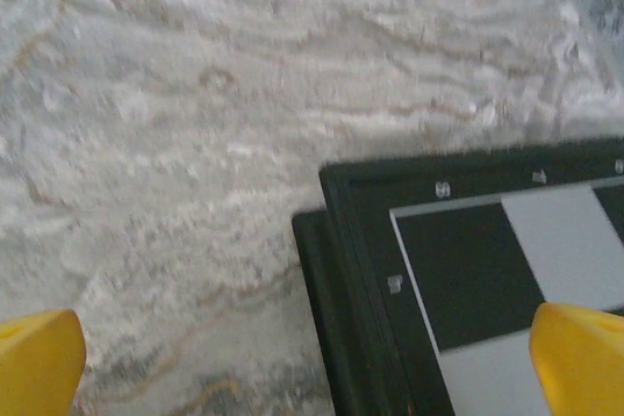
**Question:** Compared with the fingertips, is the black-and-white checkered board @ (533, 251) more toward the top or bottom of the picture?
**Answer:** top

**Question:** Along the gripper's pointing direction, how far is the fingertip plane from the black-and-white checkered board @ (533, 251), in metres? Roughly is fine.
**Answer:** 0.05 m

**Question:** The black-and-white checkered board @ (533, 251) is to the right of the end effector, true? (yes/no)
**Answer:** yes

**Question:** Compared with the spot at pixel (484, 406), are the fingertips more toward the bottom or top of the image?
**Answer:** top

